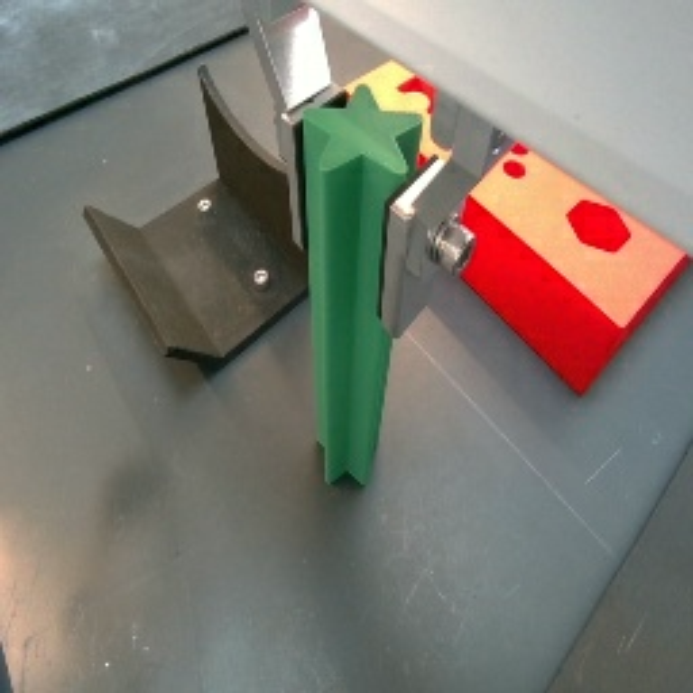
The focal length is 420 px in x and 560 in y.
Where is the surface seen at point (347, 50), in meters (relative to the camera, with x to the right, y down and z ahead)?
(0.010, -0.238, 0.449)

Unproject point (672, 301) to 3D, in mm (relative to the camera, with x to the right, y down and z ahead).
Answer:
(227, -23, 284)

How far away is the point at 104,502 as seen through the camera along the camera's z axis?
22.4 cm

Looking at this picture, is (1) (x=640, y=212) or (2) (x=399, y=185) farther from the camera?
(2) (x=399, y=185)

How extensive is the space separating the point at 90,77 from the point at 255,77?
0.157m

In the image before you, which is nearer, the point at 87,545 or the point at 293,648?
the point at 293,648

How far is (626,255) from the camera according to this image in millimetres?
235

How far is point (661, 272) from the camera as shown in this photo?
229mm

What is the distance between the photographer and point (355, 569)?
207 millimetres

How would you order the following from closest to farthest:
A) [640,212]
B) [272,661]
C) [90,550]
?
1. [640,212]
2. [272,661]
3. [90,550]

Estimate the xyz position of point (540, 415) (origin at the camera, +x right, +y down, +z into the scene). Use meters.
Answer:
(0.117, 0.030, 0.245)

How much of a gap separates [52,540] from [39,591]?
0.061 feet

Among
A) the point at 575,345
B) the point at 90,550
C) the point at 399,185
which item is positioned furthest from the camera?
the point at 575,345

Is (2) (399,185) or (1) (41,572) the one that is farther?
(1) (41,572)

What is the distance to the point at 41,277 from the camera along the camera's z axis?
0.983 ft

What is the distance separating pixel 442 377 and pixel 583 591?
10.8 cm

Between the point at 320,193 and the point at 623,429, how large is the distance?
0.219 m

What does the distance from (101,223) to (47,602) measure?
0.170 metres

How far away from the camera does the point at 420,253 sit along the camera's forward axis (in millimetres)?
110

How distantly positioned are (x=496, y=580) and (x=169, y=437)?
184 millimetres

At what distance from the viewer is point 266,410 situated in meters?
0.249

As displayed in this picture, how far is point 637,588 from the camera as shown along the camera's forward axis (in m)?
0.187

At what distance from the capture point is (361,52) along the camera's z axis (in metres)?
0.446
